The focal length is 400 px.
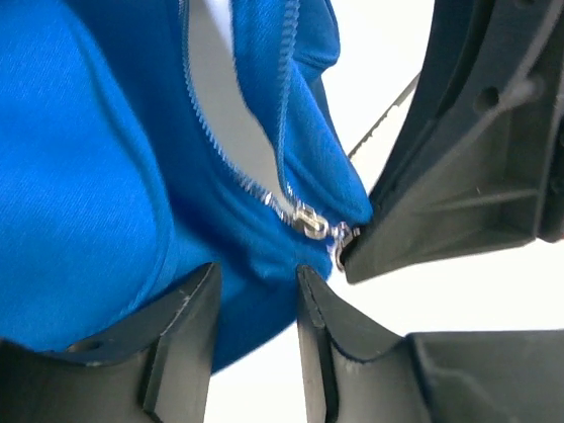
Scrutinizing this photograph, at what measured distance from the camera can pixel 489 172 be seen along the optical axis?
6.42 inches

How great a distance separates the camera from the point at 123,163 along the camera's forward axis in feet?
0.366

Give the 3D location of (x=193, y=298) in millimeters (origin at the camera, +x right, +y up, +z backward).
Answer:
(-24, -23, -105)

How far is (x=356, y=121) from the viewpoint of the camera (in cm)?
28.4

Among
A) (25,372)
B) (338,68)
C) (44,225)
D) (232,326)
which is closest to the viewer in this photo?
(25,372)

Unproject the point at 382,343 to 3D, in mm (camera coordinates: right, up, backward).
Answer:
(19, -24, -72)

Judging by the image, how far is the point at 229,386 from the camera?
0.630 feet

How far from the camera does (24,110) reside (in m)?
0.101

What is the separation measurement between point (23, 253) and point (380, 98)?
275mm

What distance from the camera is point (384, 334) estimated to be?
7.9cm

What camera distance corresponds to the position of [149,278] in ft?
0.367

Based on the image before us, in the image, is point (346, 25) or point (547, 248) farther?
point (547, 248)

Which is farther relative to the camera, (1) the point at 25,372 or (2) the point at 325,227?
(2) the point at 325,227

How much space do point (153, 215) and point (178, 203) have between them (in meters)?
0.027

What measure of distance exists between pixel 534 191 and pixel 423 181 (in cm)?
4.7

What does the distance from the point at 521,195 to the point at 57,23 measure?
0.173m

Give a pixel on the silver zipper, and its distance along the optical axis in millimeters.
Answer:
[307, 221], 150 millimeters

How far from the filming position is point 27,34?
10.6 cm
